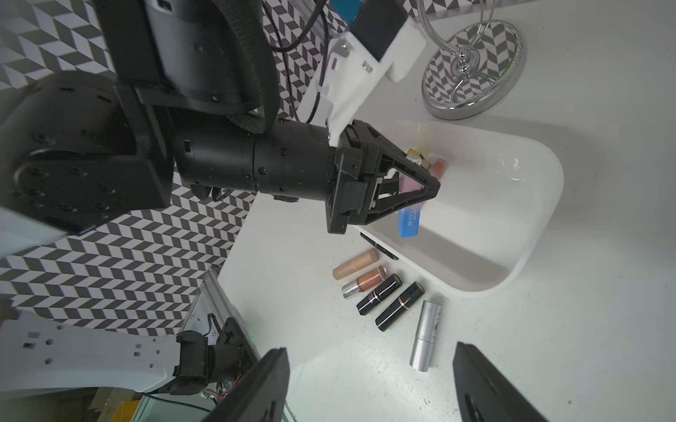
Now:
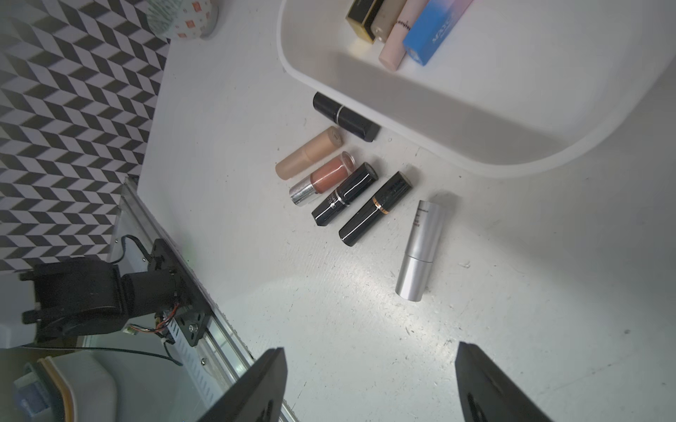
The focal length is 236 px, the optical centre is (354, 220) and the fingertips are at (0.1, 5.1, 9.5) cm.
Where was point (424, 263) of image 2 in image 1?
[428, 343]
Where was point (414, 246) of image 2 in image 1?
[421, 331]
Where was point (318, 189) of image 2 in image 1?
[361, 289]
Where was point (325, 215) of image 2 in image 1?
[366, 307]
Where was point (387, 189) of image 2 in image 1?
[408, 293]
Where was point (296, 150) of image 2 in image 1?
[347, 261]
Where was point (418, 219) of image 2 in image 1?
[422, 312]
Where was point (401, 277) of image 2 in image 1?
[413, 353]
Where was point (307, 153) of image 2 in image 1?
[355, 264]
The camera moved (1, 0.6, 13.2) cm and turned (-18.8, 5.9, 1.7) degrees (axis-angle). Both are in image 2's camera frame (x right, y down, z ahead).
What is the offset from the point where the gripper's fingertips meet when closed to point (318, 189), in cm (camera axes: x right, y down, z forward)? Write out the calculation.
Same point in image 1: (361, 289)
Lens distortion: small, but non-square pixels can throw off triangulation
Estimated depth ≈ 24.4 cm
Right of the camera ≈ -3.7 cm
Down from the camera ≈ -3.0 cm
From the fingertips = (right, down, depth) - fingertips = (-3.7, -3.0, 24.4) - (0.1, 5.1, 9.5) = (-3.8, -8.1, 14.9) cm
Between the fingers? no
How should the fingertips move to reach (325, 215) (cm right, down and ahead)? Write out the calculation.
Same point in image 1: (366, 307)
Lens distortion: small, but non-square pixels can throw off triangulation
Estimated depth ≈ 23.7 cm
Right of the camera = (x - centre x) * depth / focal length = (325 - 354) * 23.7 / 236 = -2.9 cm
Down from the camera = (y - centre y) * depth / focal length = (215 - 220) * 23.7 / 236 = -0.5 cm
From the fingertips = (right, down, depth) - fingertips = (-2.9, -0.5, 23.7) - (0.1, 5.1, 9.5) = (-3.0, -5.6, 14.2) cm
Between the fingers? no
